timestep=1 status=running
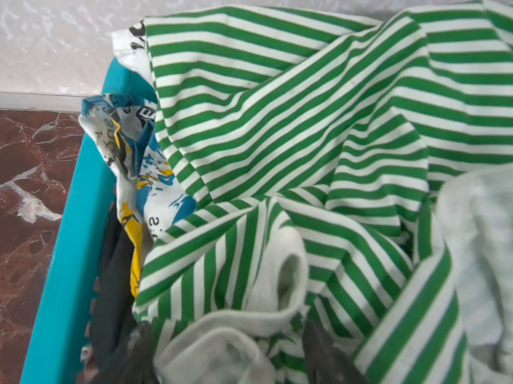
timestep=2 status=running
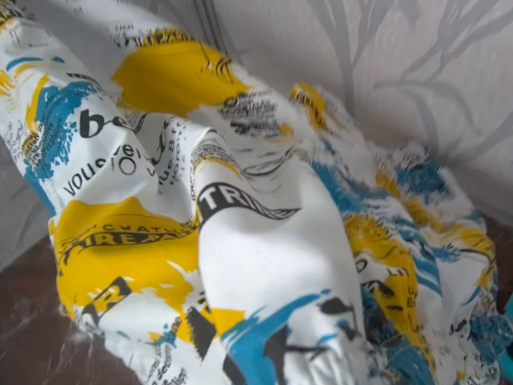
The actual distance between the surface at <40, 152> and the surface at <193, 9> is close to seventy-six centimetres.
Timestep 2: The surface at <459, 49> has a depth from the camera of forty-seven centimetres.
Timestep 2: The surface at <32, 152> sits nineteen centimetres from the camera.
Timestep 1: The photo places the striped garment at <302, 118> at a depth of fourteen centimetres.
